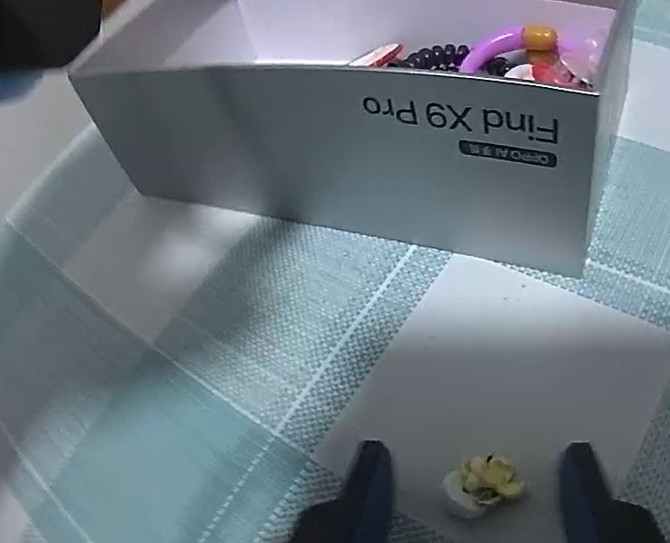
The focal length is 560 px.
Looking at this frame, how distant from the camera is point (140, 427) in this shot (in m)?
0.159

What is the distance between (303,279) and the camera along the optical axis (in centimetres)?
17.4

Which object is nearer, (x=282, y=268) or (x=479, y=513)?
(x=479, y=513)

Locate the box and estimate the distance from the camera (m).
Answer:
[372, 156], 0.145 m

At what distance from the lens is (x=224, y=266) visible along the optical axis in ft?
0.617

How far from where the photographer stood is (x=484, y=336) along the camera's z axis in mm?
143

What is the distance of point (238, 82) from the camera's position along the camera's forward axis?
146mm

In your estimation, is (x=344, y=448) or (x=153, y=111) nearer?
(x=344, y=448)

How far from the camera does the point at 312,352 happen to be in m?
0.156

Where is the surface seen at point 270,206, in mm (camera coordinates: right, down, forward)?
(-22, -22, 190)

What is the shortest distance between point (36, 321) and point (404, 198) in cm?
15.5

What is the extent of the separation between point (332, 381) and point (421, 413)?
2.7cm

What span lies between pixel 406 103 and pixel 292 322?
7.2 cm

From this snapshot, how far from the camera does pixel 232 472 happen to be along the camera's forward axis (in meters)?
0.141

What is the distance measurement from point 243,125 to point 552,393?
0.114 meters

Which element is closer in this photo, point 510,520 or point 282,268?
point 510,520

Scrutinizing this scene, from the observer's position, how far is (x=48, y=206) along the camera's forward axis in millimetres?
250

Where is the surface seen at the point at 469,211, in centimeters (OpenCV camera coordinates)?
(3.5, -1.6, 14.5)
